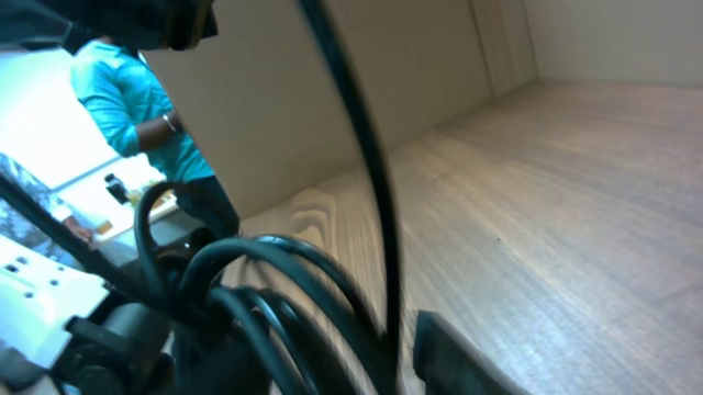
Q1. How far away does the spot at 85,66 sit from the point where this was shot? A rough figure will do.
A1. In this image, the depth of the spot at 85,66 is roughly 48 inches.

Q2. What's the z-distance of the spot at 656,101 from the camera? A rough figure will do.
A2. The distance from the camera to the spot at 656,101 comes out to 20 inches.

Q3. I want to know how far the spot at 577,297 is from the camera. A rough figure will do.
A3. From where the picture was taken, the spot at 577,297 is about 12 inches away.

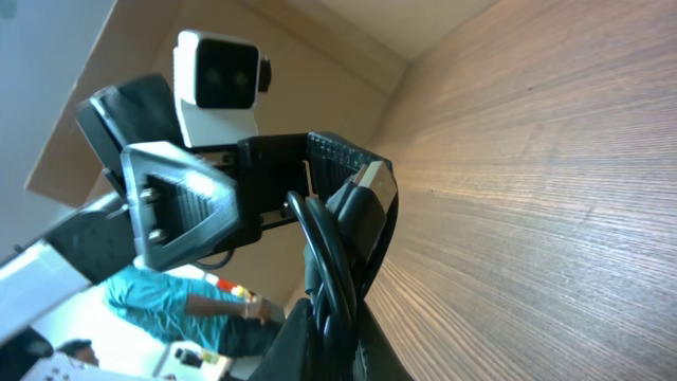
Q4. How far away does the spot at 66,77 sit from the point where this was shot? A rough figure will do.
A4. In this image, the depth of the spot at 66,77 is roughly 78 inches.

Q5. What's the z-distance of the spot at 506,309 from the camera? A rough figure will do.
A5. The distance from the camera to the spot at 506,309 comes out to 12 inches.

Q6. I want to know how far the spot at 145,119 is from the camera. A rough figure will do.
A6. From where the picture was taken, the spot at 145,119 is about 10 inches away.

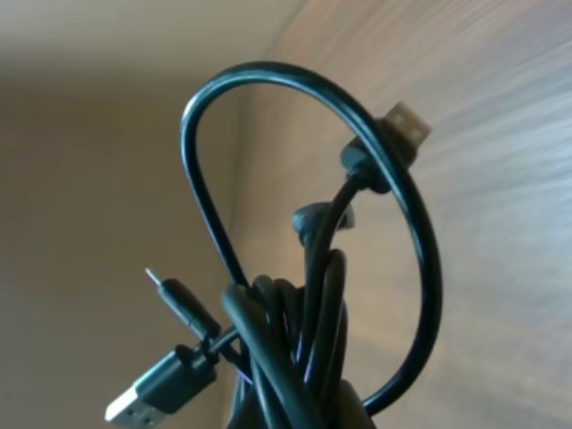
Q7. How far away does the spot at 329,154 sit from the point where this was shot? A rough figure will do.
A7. In this image, the depth of the spot at 329,154 is roughly 20 inches.

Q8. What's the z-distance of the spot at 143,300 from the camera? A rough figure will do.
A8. The distance from the camera to the spot at 143,300 comes out to 35 inches.

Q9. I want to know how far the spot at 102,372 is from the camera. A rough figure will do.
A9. From where the picture was taken, the spot at 102,372 is about 34 inches away.

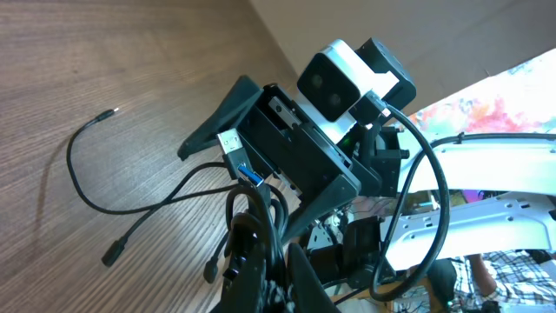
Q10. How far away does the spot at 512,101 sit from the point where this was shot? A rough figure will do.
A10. In this image, the depth of the spot at 512,101 is roughly 79 inches.

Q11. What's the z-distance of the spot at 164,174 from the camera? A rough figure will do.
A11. The distance from the camera to the spot at 164,174 comes out to 14 inches.

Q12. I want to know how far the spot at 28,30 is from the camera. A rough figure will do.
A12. From where the picture was taken, the spot at 28,30 is about 12 inches away.

